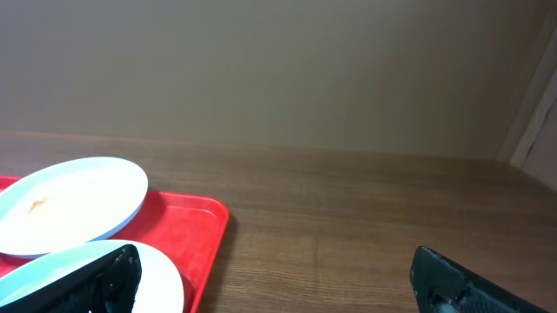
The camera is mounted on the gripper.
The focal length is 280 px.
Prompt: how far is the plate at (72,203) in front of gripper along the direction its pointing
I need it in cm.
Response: approx. 25 cm

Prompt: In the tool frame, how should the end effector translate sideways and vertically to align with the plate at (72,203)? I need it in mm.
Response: 283 mm to the left / 150 mm down

